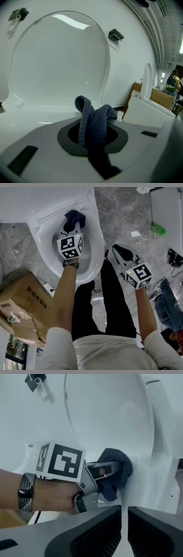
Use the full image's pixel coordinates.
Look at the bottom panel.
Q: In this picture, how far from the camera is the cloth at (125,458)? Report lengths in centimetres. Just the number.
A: 27.7
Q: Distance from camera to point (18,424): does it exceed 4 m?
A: No.
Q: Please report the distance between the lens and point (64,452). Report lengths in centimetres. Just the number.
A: 21.1
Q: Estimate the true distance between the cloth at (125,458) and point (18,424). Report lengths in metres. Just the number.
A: 1.853
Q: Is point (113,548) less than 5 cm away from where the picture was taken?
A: No.
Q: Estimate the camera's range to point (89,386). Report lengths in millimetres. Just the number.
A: 356
